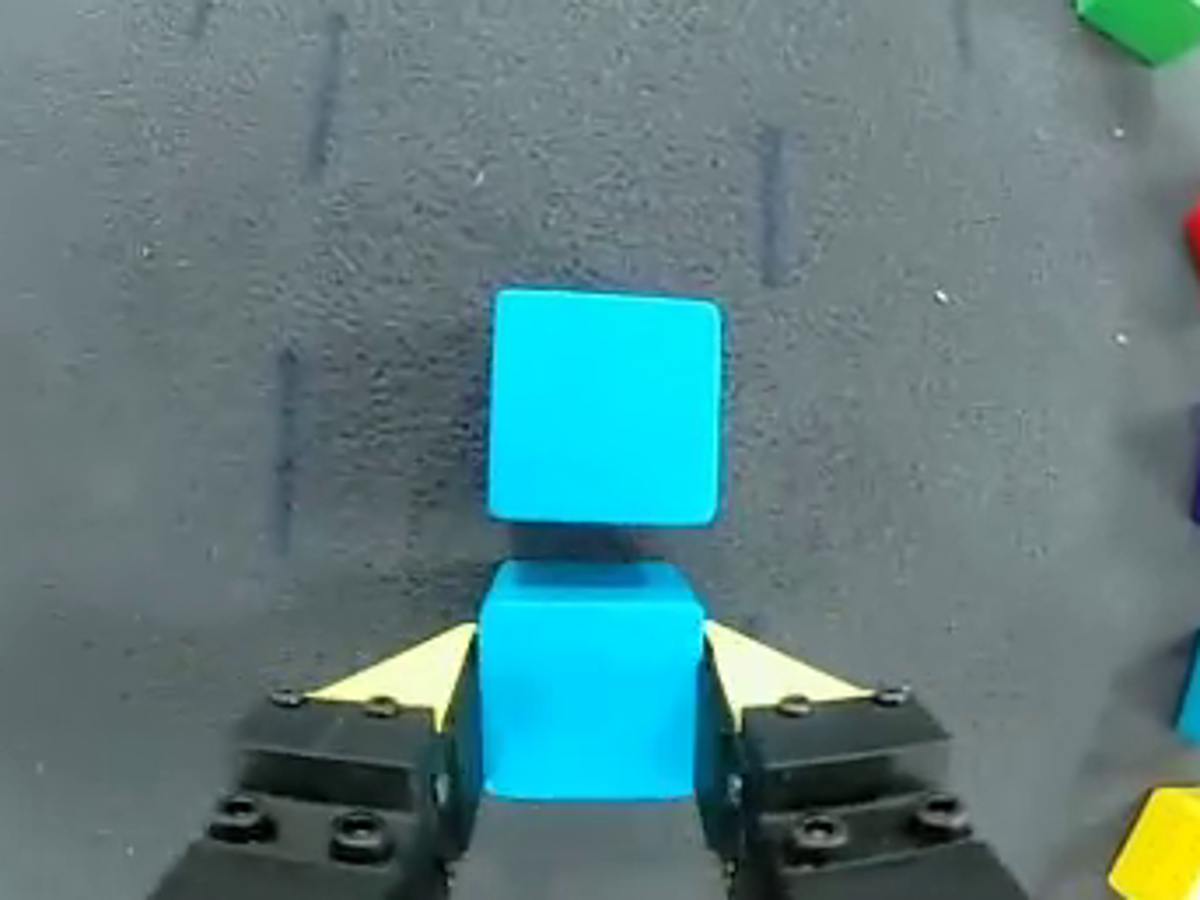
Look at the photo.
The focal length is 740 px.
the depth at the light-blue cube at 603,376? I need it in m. Depth: 0.095 m.
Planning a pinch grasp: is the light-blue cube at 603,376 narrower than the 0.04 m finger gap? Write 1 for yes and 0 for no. 1
